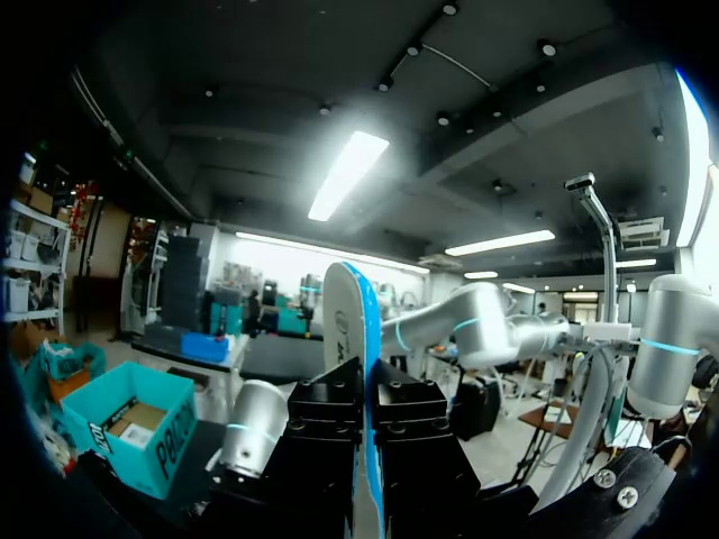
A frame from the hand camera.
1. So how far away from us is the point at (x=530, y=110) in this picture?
The distance between the lens and the point at (x=530, y=110) is 1.19 m.
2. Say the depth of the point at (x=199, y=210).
The camera depth at the point at (x=199, y=210) is 4.32 m.
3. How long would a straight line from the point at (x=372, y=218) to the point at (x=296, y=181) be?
In the real scene, the point at (x=372, y=218) and the point at (x=296, y=181) are separated by 1.64 m, point to point.
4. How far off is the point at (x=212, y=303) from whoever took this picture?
The range from the camera to the point at (x=212, y=303) is 1.66 m.
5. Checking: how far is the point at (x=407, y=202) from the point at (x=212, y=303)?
distance from the point at (x=407, y=202) to the point at (x=212, y=303) is roughly 3.55 m
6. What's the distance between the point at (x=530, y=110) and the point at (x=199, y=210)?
The distance of the point at (x=530, y=110) from the point at (x=199, y=210) is about 6.00 m.
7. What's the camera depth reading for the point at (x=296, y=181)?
The camera sees the point at (x=296, y=181) at a depth of 3.93 m.
